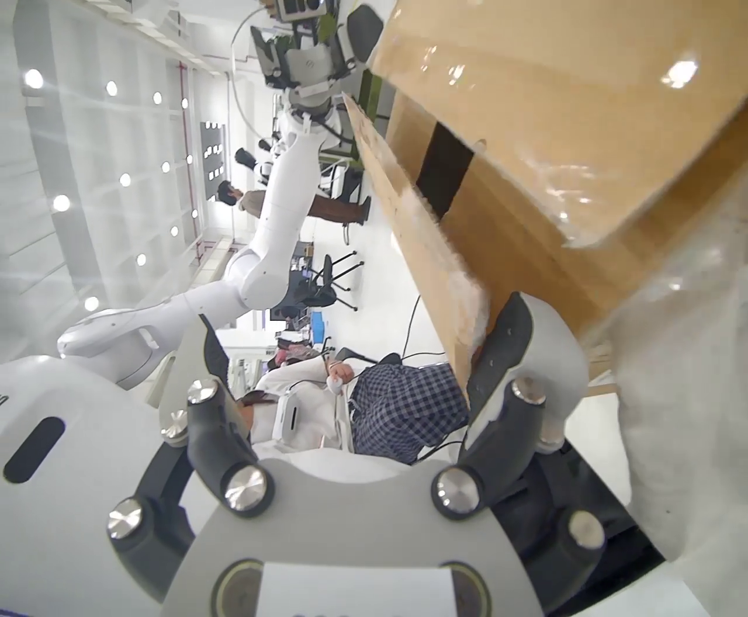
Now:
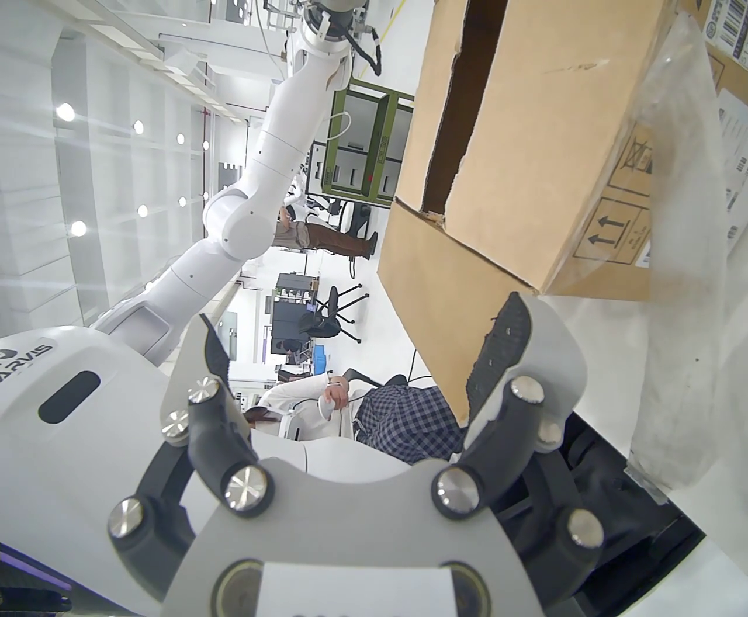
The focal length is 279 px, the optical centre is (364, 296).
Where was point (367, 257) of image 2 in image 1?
[360, 223]
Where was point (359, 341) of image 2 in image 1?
[355, 309]
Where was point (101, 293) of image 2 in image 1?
[93, 269]
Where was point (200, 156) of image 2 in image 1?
[179, 116]
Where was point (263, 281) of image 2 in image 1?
hidden
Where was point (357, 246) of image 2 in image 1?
[349, 212]
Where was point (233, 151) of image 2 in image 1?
[214, 108]
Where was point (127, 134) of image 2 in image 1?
[100, 97]
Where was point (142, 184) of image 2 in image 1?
[122, 151]
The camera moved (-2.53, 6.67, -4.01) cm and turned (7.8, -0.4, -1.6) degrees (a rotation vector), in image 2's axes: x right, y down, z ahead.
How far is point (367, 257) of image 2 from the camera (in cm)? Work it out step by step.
Same point in image 1: (360, 223)
Lens distortion: small
Without the rotation = (360, 223) rotated by (-7.8, 0.4, 1.6) degrees = (363, 262)
Disparity in y = 262 - 257 = 5 px, too small to triangulate
Depth by eye: about 330.4 cm
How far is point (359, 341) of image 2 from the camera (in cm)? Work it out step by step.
Same point in image 1: (355, 309)
Lens distortion: small
Without the rotation = (355, 309) rotated by (-7.8, 0.4, 1.6) degrees = (356, 347)
Disparity in y = 347 - 341 = 6 px, too small to triangulate
Depth by eye: about 343.4 cm
